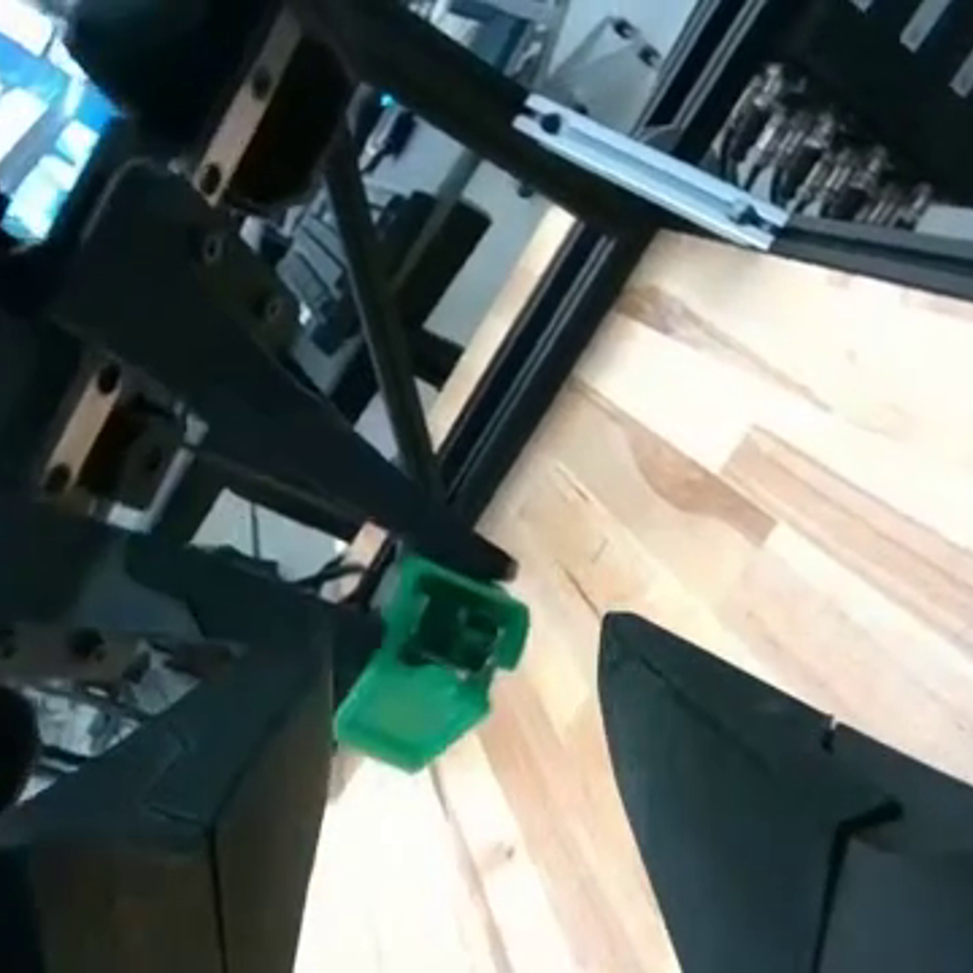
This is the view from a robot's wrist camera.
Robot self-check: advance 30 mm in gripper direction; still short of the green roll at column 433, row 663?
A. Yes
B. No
B
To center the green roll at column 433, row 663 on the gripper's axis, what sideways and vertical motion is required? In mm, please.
Left: 4 mm, then down: 11 mm
